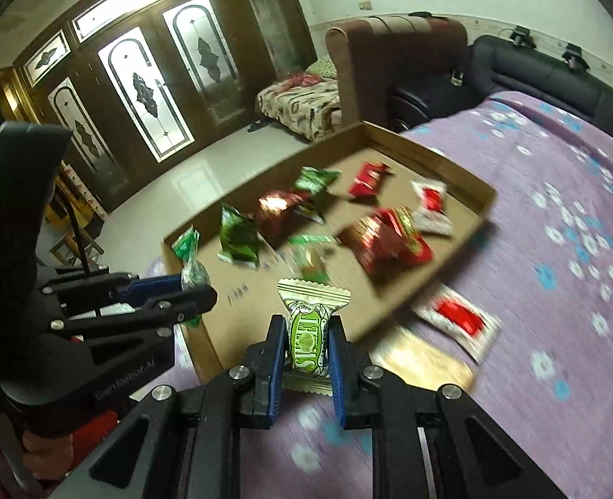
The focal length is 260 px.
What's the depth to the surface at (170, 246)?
About 27.2 centimeters.
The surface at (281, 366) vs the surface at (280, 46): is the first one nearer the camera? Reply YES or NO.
YES.
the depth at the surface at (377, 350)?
It's 17.8 centimeters away.
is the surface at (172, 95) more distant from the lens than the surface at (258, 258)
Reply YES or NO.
YES.
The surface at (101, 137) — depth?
200.3 centimeters, roughly.
